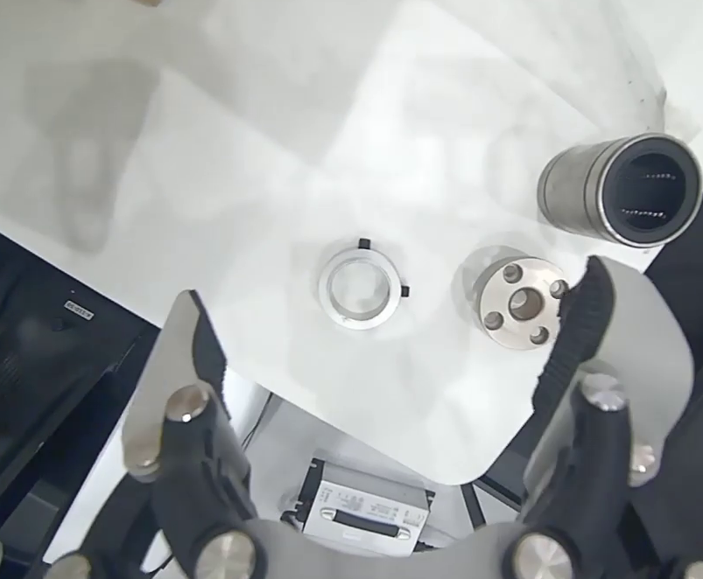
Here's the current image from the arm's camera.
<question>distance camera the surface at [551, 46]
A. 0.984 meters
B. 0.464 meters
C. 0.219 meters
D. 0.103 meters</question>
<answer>C</answer>
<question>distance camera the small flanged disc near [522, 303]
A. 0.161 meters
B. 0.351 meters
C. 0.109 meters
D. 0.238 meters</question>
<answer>D</answer>
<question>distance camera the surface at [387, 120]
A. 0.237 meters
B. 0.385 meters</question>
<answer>A</answer>
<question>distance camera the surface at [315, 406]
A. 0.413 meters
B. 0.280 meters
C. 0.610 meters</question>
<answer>B</answer>
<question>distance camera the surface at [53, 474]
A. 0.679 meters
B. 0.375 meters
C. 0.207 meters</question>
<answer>A</answer>
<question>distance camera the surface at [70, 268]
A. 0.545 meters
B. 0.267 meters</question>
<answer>B</answer>
